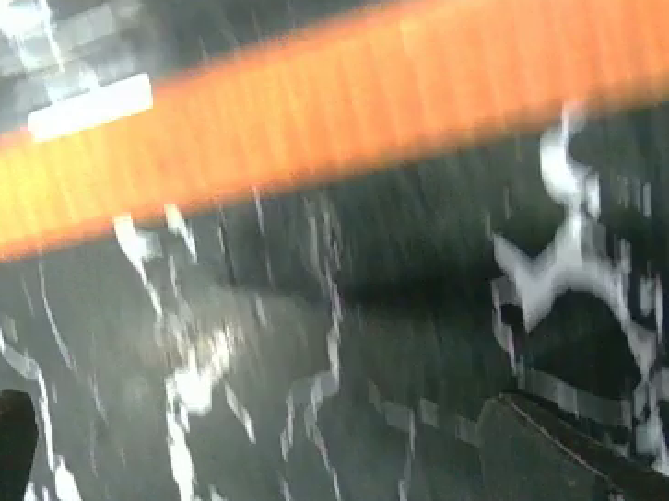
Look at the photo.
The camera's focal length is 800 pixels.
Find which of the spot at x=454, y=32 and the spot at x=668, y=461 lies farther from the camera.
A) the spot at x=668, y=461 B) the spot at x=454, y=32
A) the spot at x=668, y=461
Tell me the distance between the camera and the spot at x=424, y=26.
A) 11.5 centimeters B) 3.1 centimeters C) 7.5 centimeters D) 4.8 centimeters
A) 11.5 centimeters
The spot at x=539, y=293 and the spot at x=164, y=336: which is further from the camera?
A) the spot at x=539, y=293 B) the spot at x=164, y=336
B) the spot at x=164, y=336
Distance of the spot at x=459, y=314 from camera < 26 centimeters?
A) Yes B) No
A) Yes
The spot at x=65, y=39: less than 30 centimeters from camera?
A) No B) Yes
B) Yes
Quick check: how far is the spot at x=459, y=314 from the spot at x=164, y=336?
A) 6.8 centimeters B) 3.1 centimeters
A) 6.8 centimeters
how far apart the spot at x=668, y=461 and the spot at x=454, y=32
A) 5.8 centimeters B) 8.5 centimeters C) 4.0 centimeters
B) 8.5 centimeters
